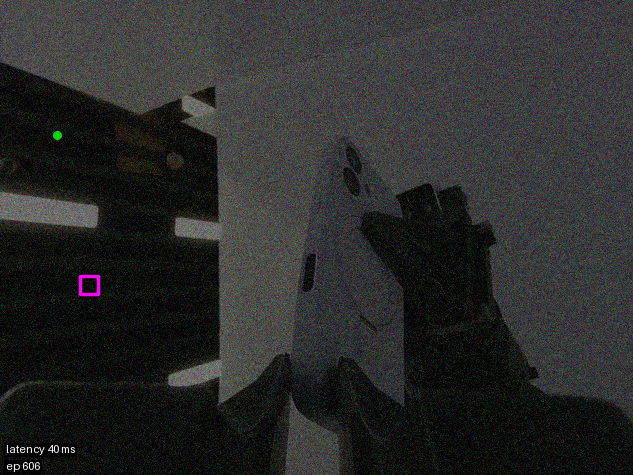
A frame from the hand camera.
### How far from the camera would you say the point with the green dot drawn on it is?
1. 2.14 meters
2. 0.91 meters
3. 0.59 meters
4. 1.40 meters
4.

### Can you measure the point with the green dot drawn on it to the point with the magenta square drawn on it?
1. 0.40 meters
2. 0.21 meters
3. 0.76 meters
3.

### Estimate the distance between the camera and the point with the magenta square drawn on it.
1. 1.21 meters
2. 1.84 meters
2.

